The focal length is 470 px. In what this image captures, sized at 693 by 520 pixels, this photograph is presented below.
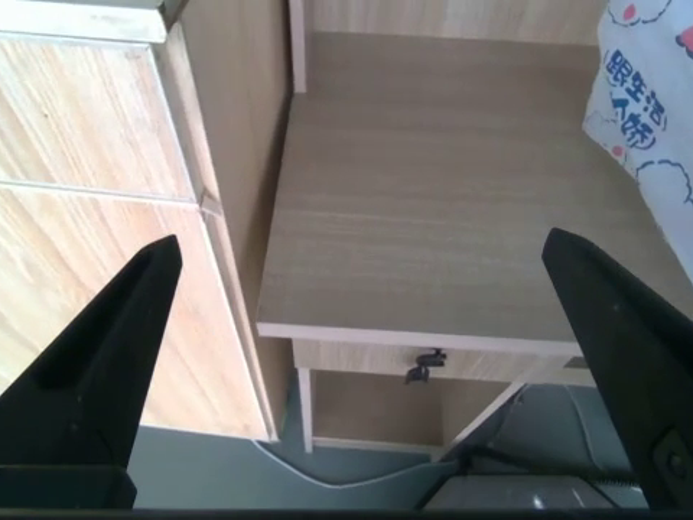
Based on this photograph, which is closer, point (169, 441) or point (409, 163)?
point (409, 163)

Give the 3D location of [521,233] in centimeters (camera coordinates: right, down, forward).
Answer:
(16.9, -2.6, 48.6)

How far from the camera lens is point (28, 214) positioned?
0.364 m

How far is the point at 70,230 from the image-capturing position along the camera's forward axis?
38.0 cm

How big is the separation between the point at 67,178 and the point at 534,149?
18.59 inches

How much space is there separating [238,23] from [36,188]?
19.2cm

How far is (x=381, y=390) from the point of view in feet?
3.184

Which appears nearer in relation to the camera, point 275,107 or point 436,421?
point 275,107

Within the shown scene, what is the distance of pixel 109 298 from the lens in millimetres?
99

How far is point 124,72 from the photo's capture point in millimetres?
251

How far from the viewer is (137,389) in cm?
10.0

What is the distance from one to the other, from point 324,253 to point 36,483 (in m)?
0.392

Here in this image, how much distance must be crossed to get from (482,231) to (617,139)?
0.545 ft

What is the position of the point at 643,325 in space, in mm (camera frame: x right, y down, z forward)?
(56, 13, 96)

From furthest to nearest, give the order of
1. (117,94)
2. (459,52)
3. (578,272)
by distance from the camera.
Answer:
(459,52) > (117,94) > (578,272)

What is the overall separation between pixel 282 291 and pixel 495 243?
0.211 m

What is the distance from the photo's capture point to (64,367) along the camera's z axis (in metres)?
0.083

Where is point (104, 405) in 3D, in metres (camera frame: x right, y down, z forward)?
(-0.045, 0.027, 0.085)

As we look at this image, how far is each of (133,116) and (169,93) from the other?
0.095ft

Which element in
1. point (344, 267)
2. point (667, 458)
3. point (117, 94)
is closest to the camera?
point (667, 458)

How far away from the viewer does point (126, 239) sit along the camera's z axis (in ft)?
1.259

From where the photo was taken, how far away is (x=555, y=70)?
0.649 meters

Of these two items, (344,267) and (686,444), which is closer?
(686,444)
